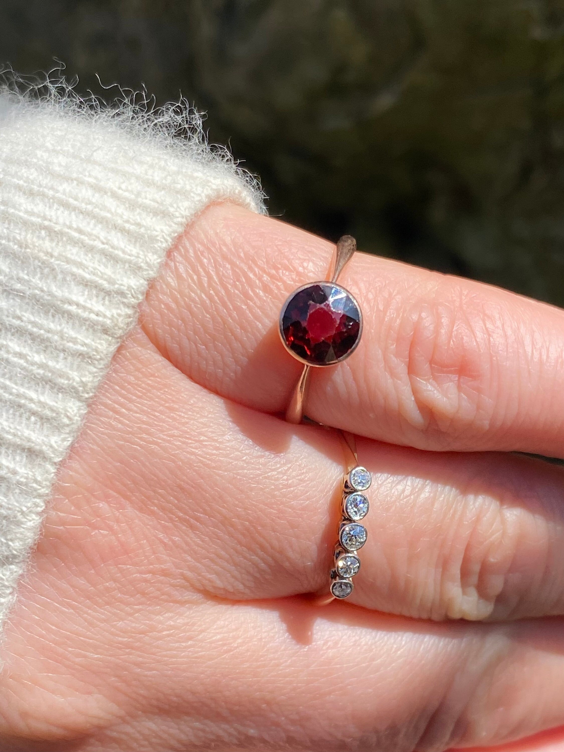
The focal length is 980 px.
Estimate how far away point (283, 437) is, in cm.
11.5
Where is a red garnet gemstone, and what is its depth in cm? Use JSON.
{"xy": [320, 323], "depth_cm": 10.6}
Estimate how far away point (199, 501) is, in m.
0.11
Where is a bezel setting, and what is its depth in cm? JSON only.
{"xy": [332, 302], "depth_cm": 10.6}
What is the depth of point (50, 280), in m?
0.11
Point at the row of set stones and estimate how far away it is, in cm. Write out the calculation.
Pixel: (350, 532)
Edge pixels: (340, 598), (359, 465)
Apparent size = sqrt((359 - 340)^2 + (598 - 465)^2) = 134 px
True size ≈ 1.6 cm
Distance from the camera = focal length * true size / apparent size = 980 * 1.6 / 134 = 11.7 cm
